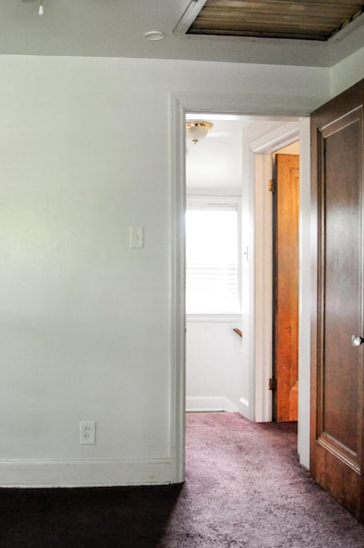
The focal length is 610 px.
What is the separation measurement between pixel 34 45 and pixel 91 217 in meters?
0.96

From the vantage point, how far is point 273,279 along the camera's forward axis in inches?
188

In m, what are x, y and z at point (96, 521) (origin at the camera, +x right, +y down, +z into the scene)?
(-0.40, 1.15, 2.98)

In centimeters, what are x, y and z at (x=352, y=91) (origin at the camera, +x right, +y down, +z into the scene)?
(83, -89, 287)

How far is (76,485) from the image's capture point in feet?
11.3

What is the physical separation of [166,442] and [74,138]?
177cm

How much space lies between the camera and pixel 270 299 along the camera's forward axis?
476 cm

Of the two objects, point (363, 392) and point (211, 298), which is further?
point (211, 298)

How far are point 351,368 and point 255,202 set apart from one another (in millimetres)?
2113

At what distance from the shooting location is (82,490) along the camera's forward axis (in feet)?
11.1

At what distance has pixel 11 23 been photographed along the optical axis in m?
2.85

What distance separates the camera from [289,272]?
4818 millimetres

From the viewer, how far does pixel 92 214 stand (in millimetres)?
3424

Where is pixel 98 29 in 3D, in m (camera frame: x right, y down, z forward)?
(-0.41, -1.19, 2.91)

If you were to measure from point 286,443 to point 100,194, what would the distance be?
2.09 metres

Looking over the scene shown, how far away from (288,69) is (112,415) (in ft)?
7.22

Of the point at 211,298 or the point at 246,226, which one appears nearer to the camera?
the point at 246,226

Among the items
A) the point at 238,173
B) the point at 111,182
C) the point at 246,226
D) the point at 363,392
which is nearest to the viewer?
the point at 363,392

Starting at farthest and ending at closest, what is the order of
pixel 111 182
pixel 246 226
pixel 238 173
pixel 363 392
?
pixel 238 173, pixel 246 226, pixel 111 182, pixel 363 392

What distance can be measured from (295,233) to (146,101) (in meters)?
1.91

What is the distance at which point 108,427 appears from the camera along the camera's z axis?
3452 mm

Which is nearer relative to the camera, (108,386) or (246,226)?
(108,386)

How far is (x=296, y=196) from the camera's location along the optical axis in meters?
4.83
